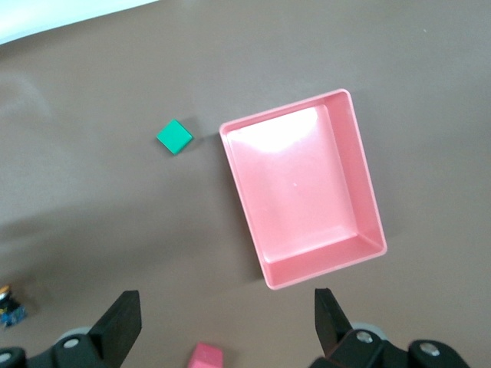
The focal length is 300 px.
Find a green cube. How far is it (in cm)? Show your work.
Location: (174, 136)
Edge pixels: (164, 127), (184, 146)
Size in the image = √((184 − 164)² + (146 − 127)²) = 28 px
True size ≈ 5.1 cm
Distance = focal length × true size / size in the image = 300 × 5.1 / 28 = 54.6 cm
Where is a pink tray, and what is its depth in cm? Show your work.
Location: (295, 155)
Edge pixels: (243, 208), (368, 171)
Size in the image = √((368 − 243)² + (208 − 171)²) = 130 px
True size ≈ 26.0 cm
Distance = focal length × true size / size in the image = 300 × 26.0 / 130 = 60.0 cm
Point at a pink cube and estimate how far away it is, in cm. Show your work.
Location: (207, 356)
Edge pixels: (192, 355), (222, 355)
Size in the image = 222 − 192 = 30 px
True size ≈ 6.5 cm
Distance = focal length × true size / size in the image = 300 × 6.5 / 30 = 65.0 cm
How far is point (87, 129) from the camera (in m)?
0.593
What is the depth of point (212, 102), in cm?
60.2
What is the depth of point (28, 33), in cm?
56.1
